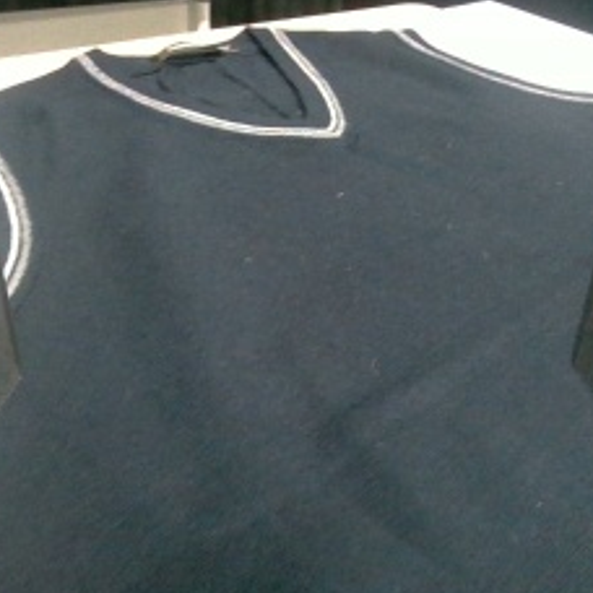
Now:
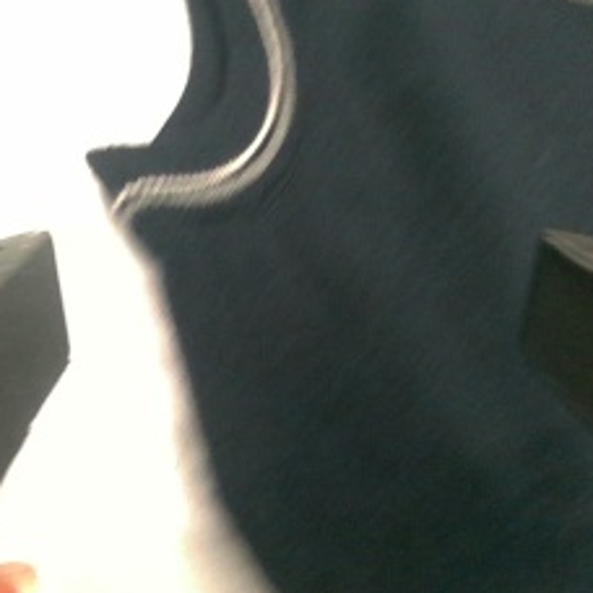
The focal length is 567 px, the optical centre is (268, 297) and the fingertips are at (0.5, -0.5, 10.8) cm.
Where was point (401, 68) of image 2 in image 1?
[129, 219]
